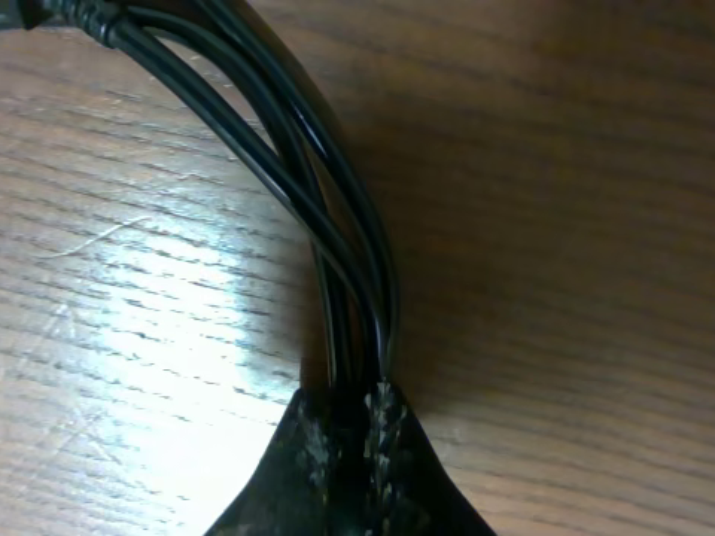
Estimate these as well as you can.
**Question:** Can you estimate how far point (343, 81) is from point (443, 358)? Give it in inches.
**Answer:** 2.1 inches

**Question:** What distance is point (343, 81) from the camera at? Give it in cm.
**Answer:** 7.8 centimetres

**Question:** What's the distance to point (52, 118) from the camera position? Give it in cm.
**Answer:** 8.0 centimetres

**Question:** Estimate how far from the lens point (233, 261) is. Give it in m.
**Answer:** 0.087 metres

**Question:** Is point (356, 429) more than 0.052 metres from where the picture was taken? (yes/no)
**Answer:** yes

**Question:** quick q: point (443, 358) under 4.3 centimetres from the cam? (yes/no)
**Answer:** no

